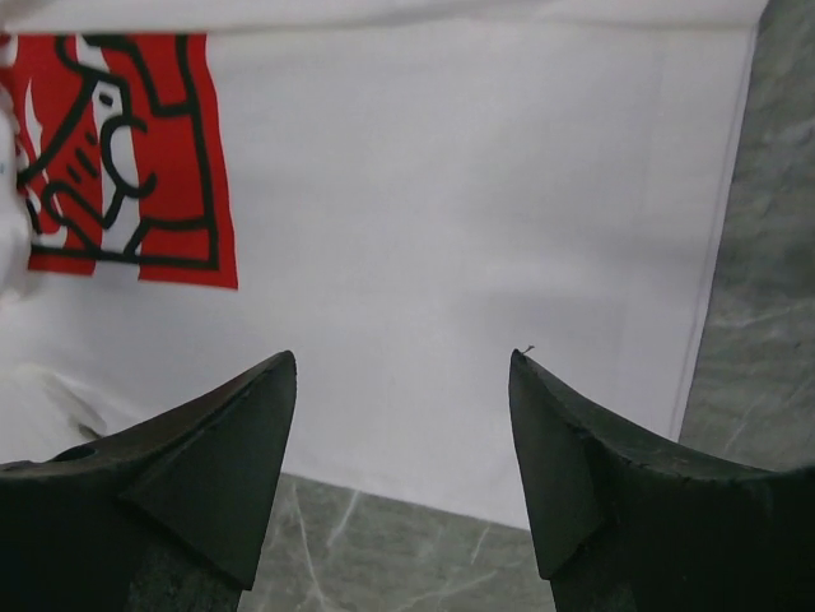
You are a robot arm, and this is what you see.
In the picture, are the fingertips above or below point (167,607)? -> above
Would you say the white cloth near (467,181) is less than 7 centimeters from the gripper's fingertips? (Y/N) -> N
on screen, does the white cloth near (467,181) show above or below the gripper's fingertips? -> above
